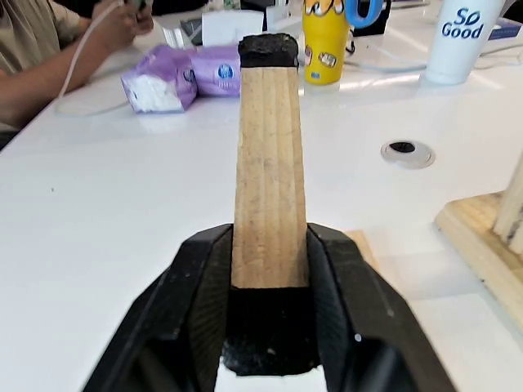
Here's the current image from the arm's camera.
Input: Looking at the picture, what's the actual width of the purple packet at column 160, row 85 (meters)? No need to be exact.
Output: Around 0.12m, I'd say.
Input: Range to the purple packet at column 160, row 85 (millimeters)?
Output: 403mm from the camera.
